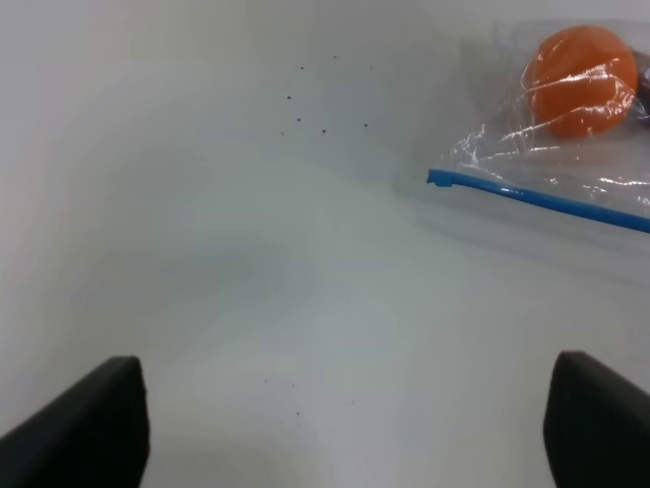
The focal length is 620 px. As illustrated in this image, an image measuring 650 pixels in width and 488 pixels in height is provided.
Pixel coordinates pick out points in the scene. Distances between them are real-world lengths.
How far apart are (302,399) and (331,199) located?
134 millimetres

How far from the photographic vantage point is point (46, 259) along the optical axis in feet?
1.318

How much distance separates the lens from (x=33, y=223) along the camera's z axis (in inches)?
16.23

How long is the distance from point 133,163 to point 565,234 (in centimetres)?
29.2

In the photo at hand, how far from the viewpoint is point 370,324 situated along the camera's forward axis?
0.372m

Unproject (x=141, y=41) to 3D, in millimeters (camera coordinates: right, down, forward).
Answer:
(-136, -148, 464)

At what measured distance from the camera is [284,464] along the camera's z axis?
0.327 metres

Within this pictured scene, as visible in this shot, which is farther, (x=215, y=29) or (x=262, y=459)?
(x=215, y=29)

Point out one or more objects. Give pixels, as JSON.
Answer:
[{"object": "orange", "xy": [584, 80]}]

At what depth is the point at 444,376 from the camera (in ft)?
1.157

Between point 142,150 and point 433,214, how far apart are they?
0.672 feet

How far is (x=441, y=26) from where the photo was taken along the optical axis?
461 mm

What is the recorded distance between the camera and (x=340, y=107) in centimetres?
44.0

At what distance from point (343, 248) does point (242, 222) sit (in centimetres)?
7.0

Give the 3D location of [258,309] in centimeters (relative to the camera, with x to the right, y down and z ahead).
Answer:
(-4.0, 4.3, 38.1)

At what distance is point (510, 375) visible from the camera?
0.351 m
